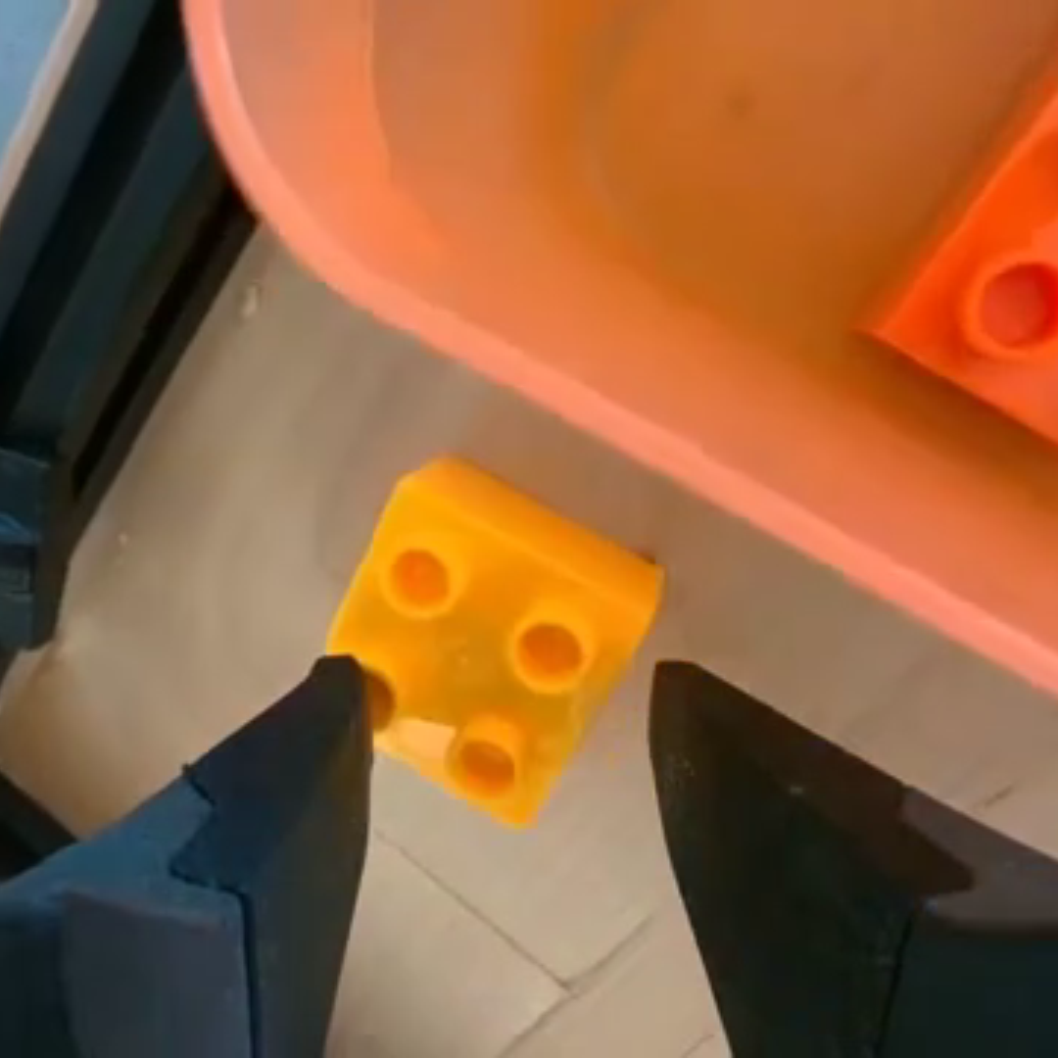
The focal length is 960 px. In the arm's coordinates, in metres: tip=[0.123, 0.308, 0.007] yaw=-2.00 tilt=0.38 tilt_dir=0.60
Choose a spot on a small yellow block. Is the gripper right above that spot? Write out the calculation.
Small yellow block: at (495, 630)
Spot straight below the gripper: (516, 706)
Offset right in the image: about -0.001 m
Offset up in the image: about 0.011 m
Image right, in the arm's axes = (cos(yaw), sin(yaw)) = (cos(-2.00), sin(-2.00)) = (-0.416, -0.909)
Image up, in the arm's axes = (-sin(yaw), cos(yaw)) = (0.909, -0.416)
Move = offset right * image right + offset up * image up = -0.001 * (-0.416, -0.909) + 0.011 * (0.909, -0.416) = (0.010, -0.004) m
Target = tip + move = (0.123, 0.308) + (0.010, -0.004) = (0.133, 0.304) m
Length of the move = sqrt(0.010^2 + (-0.004)^2) = 0.011 m
Lined up (within 0.02 m)? 0.011 < 0.02, so yes
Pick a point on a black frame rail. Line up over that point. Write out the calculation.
Black frame rail: at (104, 260)
Spot straight below the gripper: (516, 706)
Offset right in the image: about -0.049 m
Offset up in the image: about 0.052 m
Image right, in the arm's axes = (cos(yaw), sin(yaw)) = (cos(-2.00), sin(-2.00)) = (-0.416, -0.909)
Image up, in the arm's axes = (-sin(yaw), cos(yaw)) = (0.909, -0.416)
Move = offset right * image right + offset up * image up = -0.049 * (-0.416, -0.909) + 0.052 * (0.909, -0.416) = (0.068, 0.023) m
Target = tip + move = (0.123, 0.308) + (0.068, 0.023) = (0.191, 0.331) m
Length of the move = sqrt(0.068^2 + 0.023^2) = 0.072 m
Lined up before the move (within 0.02 m)? 0.072 >= 0.02, so no
